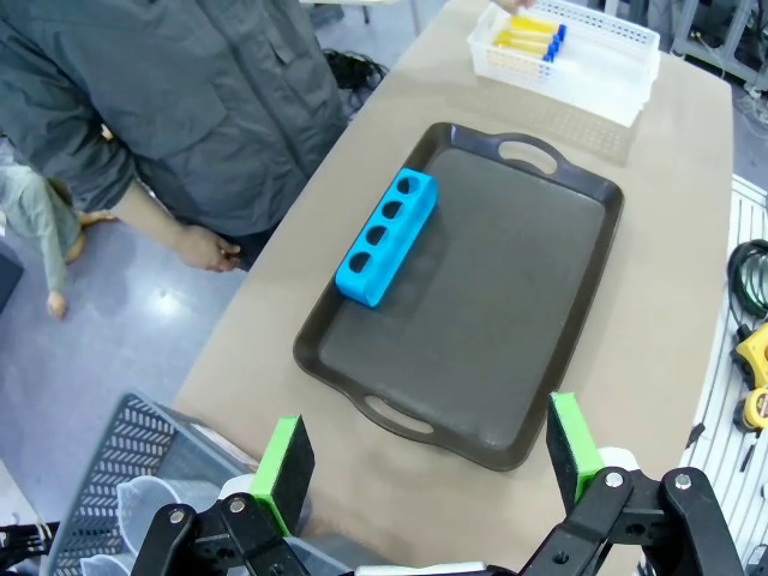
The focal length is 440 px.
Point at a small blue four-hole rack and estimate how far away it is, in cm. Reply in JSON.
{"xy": [387, 235], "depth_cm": 49.4}
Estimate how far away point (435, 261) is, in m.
0.532
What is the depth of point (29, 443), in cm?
153.9
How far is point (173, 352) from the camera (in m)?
1.586
